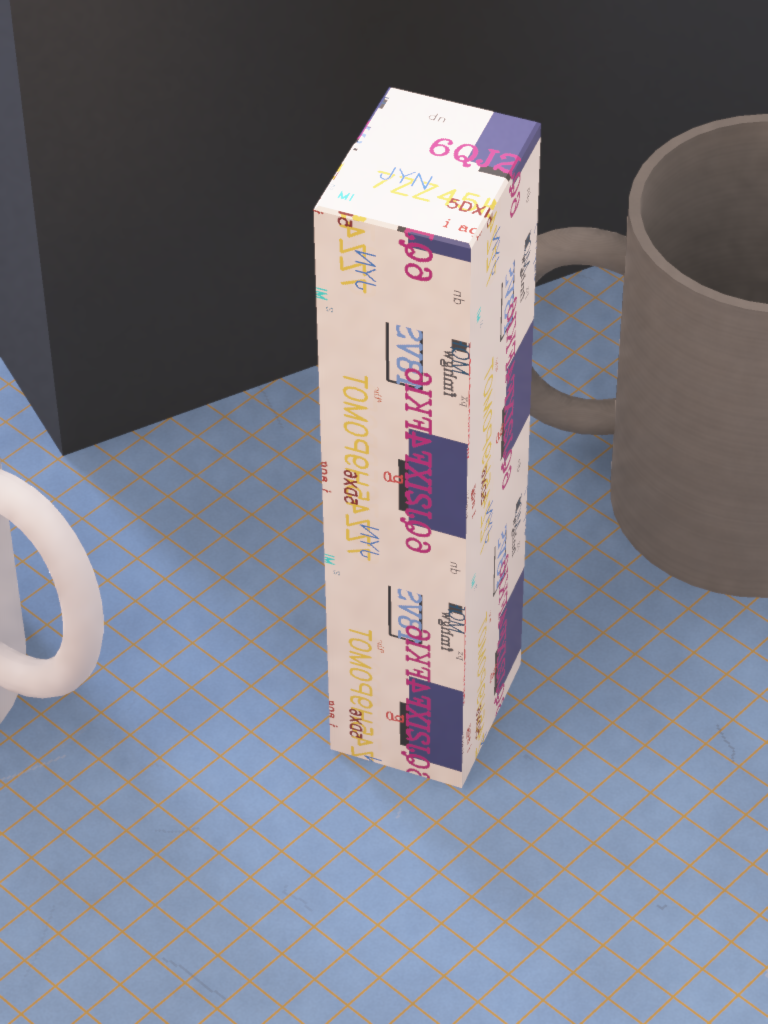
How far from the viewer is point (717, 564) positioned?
82.9cm

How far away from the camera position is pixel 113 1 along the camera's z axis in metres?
0.776

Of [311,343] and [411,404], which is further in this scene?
[311,343]

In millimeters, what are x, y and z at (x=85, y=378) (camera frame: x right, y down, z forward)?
(-84, -37, 860)

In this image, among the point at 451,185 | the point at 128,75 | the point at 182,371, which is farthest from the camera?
the point at 182,371

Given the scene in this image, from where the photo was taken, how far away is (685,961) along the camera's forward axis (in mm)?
753

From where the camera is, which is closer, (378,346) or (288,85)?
(378,346)

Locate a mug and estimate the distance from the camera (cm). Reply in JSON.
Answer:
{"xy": [686, 357], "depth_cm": 78.4}

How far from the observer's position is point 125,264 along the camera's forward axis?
33.00 inches

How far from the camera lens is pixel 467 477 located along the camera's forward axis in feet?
2.323

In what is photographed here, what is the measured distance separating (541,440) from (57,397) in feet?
0.454

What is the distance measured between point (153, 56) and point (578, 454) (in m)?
0.173

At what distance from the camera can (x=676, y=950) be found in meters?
0.755

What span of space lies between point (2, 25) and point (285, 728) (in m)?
0.195

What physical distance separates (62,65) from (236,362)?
13.0 centimetres

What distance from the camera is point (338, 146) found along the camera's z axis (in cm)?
84.7

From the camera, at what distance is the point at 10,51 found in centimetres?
77.6

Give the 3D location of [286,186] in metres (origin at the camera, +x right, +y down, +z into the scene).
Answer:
(-0.027, -0.090, 0.848)
